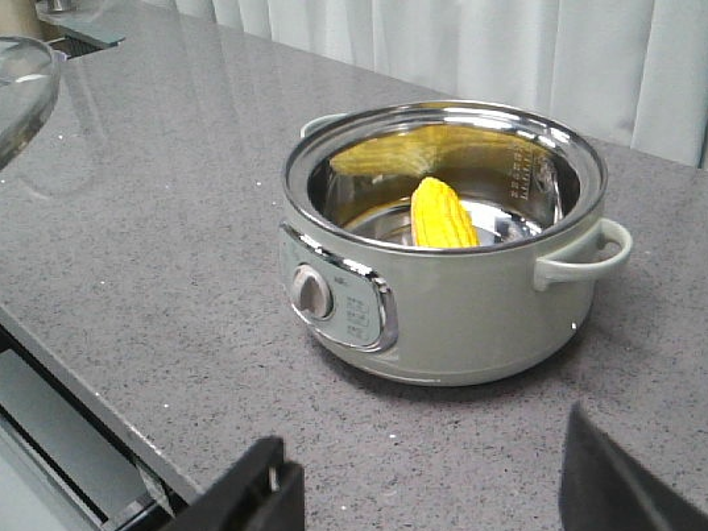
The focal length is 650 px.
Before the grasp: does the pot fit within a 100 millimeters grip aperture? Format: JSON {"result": false}
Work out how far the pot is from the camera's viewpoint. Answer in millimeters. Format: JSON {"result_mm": 416}
